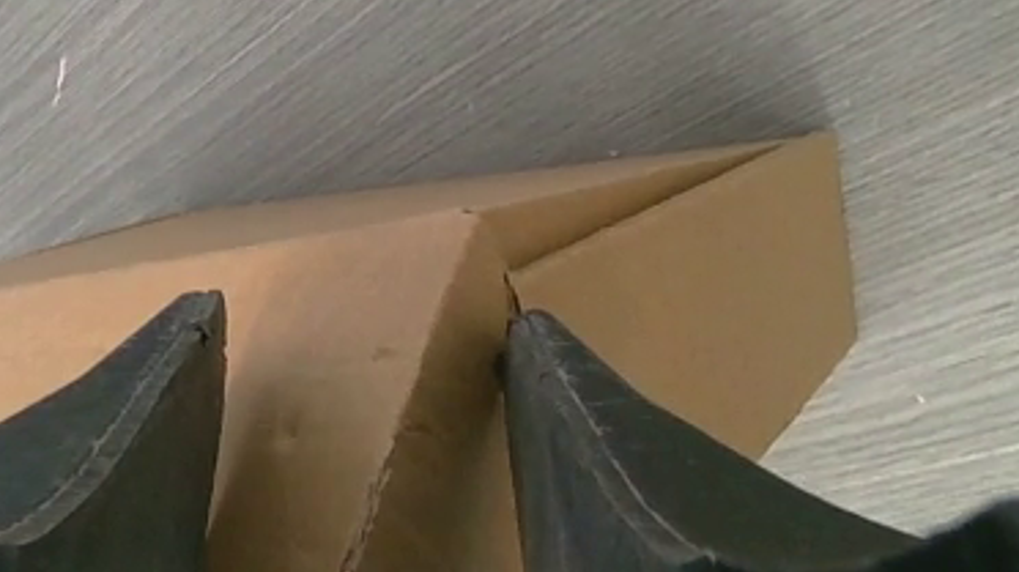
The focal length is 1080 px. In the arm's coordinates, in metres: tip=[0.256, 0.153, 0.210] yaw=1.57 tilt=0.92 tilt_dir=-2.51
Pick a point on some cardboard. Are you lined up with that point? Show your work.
Cardboard: at (362, 526)
Spot straight below the gripper: (362, 333)
Error right in the picture ~ 0.017 m
Error up in the picture ~ -0.015 m
Picture right, in the arm's axes = (cos(yaw), sin(yaw)) = (cos(1.57), sin(1.57)) = (0.001, 1.000)
Picture up, in the arm's axes = (-sin(yaw), cos(yaw)) = (-1.000, 0.001)
Move = error right * picture right + error up * picture up = 0.017 * (0.001, 1.000) + (-0.015) * (-1.000, 0.001) = (0.015, 0.017) m
New position = tip + move = (0.256, 0.153) + (0.015, 0.017) = (0.271, 0.170) m
Length of the move = sqrt(0.015**2 + 0.017**2) = 0.023 m
Lined up (within 0.02 m)? 0.023 >= 0.02, so no
